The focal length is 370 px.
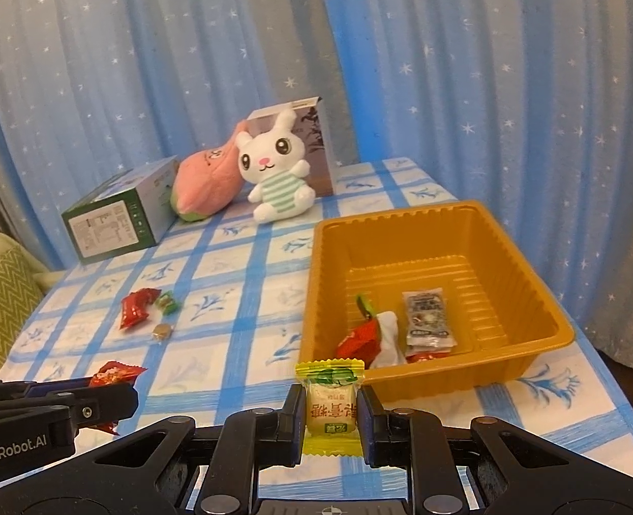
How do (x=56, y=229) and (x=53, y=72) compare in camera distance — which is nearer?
(x=53, y=72)

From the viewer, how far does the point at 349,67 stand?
841 millimetres

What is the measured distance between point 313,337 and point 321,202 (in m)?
0.447

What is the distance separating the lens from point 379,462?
8.7 centimetres

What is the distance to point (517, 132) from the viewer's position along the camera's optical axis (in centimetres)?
75.7

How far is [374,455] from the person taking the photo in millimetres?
87

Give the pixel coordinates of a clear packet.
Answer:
(426, 318)

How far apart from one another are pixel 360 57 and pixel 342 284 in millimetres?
638

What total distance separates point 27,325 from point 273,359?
537 millimetres

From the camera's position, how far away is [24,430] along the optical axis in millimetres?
84

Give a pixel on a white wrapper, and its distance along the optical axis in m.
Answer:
(389,339), 0.338 m

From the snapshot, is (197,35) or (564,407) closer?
(564,407)

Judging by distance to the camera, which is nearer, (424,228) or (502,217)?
(424,228)

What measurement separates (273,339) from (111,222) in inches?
19.47

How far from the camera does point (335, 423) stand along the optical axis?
5.03 inches

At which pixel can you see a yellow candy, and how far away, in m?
[332, 405], 0.132 m

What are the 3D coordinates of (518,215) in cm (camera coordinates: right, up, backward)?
(50.3, 11.8, -86.2)

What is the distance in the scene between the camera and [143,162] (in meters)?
1.021

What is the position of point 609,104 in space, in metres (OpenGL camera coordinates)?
(0.714, 0.411, -0.686)

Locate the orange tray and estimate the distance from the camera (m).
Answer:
(510,291), 0.346 m

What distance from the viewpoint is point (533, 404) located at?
0.872ft

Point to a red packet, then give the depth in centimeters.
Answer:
[361, 341], 31.2 centimeters
